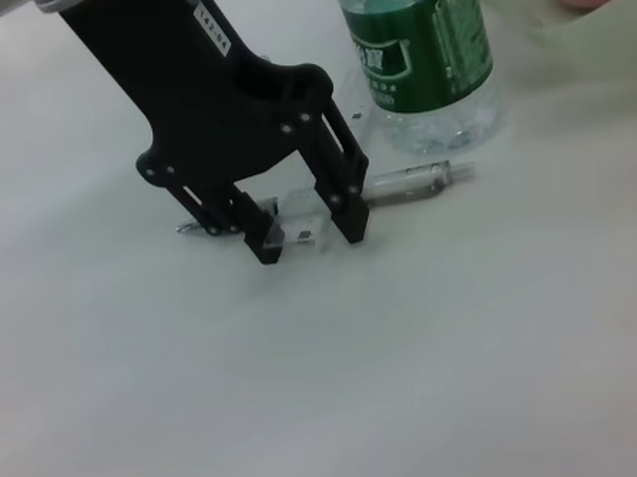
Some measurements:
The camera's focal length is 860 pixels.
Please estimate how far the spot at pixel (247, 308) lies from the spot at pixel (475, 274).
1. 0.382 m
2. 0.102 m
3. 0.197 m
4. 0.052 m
2
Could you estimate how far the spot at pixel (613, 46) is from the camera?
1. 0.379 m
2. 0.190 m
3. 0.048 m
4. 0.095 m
1
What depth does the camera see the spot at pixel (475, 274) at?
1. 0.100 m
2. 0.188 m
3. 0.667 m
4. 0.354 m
4
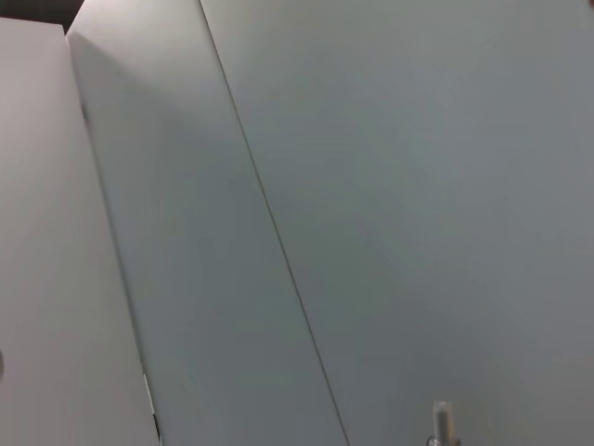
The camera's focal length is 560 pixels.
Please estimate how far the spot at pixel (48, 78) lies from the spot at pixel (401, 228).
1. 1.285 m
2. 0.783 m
2
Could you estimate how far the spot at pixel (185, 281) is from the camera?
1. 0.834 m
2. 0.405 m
1
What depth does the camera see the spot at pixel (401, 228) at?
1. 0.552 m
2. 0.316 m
1
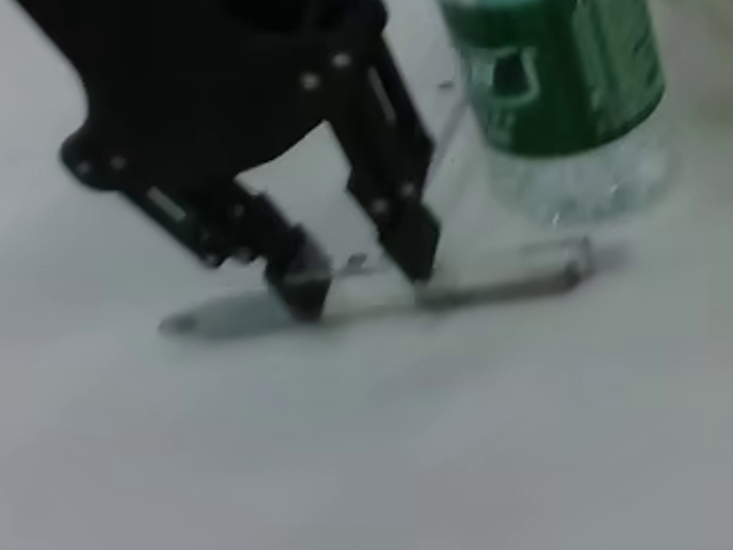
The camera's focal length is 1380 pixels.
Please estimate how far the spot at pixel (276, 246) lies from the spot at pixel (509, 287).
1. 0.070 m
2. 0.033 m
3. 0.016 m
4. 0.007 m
1
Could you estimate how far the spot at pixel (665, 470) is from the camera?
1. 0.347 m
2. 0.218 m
1
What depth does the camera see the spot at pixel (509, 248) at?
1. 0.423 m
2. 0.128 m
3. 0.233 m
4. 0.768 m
1
